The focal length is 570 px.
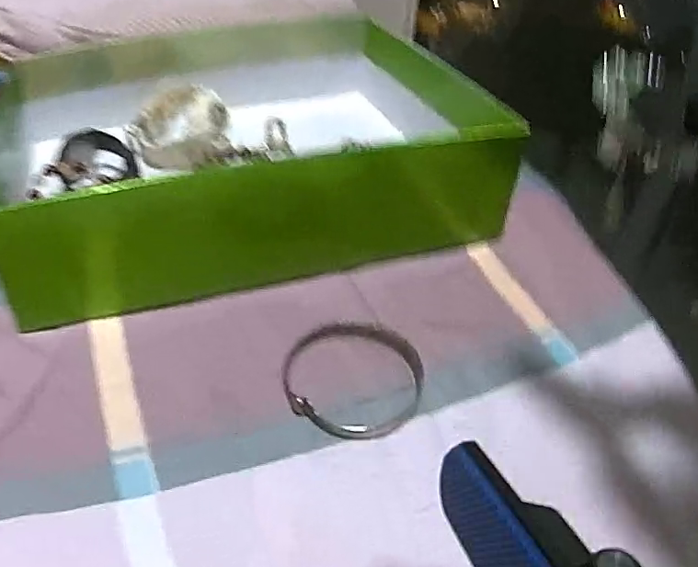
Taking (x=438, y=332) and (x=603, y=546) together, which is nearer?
(x=603, y=546)

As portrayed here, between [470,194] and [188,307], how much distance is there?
15.7 cm

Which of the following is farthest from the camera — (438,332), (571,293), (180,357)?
(571,293)

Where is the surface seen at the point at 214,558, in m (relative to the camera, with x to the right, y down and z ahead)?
(-0.042, 0.096, 0.176)

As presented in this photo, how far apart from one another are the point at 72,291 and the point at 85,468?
8.4 centimetres

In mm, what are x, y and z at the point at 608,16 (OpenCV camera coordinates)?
(455, -426, 791)

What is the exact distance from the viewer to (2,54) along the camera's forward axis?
1.241 ft

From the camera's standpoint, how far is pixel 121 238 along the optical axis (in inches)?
8.89

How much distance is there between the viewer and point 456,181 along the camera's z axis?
0.285 m

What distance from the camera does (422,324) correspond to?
273 millimetres

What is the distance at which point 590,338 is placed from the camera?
280mm

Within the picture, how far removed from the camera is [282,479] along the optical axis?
20.4 centimetres

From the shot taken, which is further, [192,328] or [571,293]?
[571,293]

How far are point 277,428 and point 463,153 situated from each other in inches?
6.21

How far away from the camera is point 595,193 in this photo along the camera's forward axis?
92.0 centimetres

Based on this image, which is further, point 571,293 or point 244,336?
point 571,293

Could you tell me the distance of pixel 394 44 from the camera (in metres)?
0.387

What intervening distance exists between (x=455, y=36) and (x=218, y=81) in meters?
0.950

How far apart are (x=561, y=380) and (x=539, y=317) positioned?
0.041 metres

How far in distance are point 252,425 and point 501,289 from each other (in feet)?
0.512

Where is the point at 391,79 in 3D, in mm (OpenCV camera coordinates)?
(37, -150, 404)

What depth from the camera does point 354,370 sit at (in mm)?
248

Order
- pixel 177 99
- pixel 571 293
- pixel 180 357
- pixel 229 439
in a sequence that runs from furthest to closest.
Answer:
pixel 177 99, pixel 571 293, pixel 180 357, pixel 229 439
